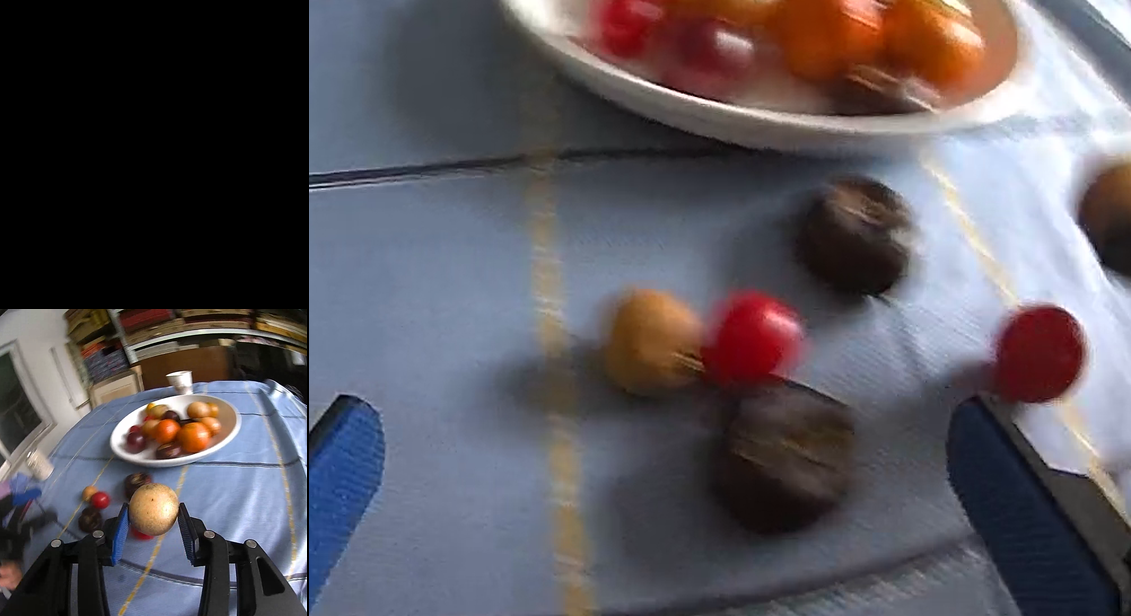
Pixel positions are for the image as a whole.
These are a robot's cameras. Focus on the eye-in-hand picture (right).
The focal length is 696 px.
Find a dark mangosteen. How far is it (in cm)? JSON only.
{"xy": [857, 231], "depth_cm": 21.4}
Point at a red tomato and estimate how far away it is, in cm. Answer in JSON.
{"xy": [755, 341], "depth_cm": 18.2}
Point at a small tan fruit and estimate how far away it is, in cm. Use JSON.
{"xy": [650, 341], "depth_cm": 17.8}
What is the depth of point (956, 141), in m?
0.29
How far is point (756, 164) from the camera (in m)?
0.27
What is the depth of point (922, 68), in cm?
27.5
